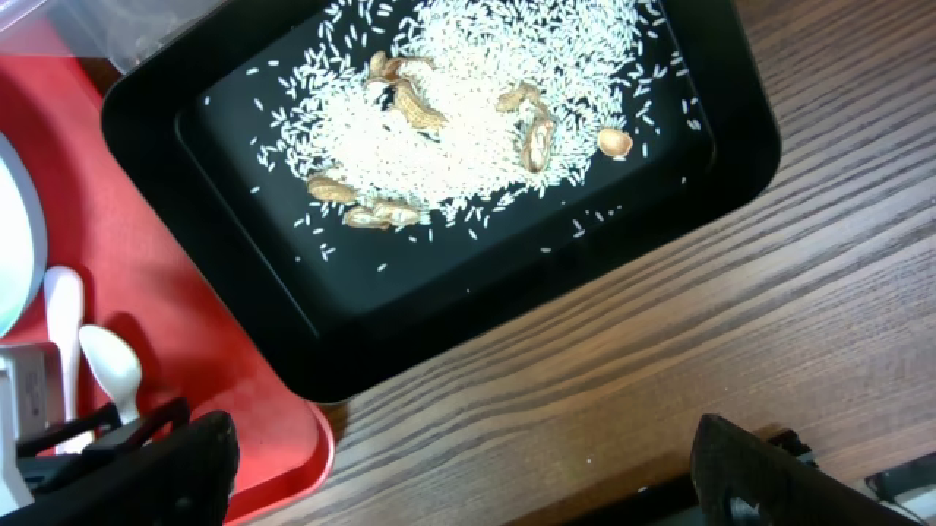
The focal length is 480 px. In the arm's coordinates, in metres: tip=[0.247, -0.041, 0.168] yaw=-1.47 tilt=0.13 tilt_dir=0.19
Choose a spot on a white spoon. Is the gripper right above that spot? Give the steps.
White spoon: pixel (111, 358)
Where the gripper would land: (469, 232)
Offset right in the image ≈ -0.218 m
Offset up in the image ≈ -0.080 m
Image right, in the arm's axes = (cos(yaw), sin(yaw)) = (cos(-1.47), sin(-1.47)) = (0.101, -0.995)
Image up, in the arm's axes = (-sin(yaw), cos(yaw)) = (0.995, 0.101)
Move = offset right · image right + offset up · image up = -0.218 · (0.101, -0.995) + (-0.080) · (0.995, 0.101) = (-0.102, 0.209) m
Goal = tip + move = (0.247, -0.041) + (-0.102, 0.209) = (0.145, 0.168) m
Length of the move = √((-0.102)² + 0.209²) = 0.233 m
Lined up (within 0.02 m)? 0.233 ≥ 0.02, so no
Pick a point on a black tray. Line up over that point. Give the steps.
Black tray: pixel (345, 322)
Where the gripper would land: (469, 232)
Offset right in the image ≈ -0.073 m
Offset up in the image ≈ -0.056 m
Image right, in the arm's axes = (cos(yaw), sin(yaw)) = (cos(-1.47), sin(-1.47)) = (0.101, -0.995)
Image up, in the arm's axes = (-sin(yaw), cos(yaw)) = (0.995, 0.101)
Move = offset right · image right + offset up · image up = -0.073 · (0.101, -0.995) + (-0.056) · (0.995, 0.101) = (-0.063, 0.067) m
Goal = tip + move = (0.247, -0.041) + (-0.063, 0.067) = (0.184, 0.026) m
Length of the move = √((-0.063)² + 0.067²) = 0.092 m
Lined up already (within 0.02 m)? 0.092 ≥ 0.02, so no
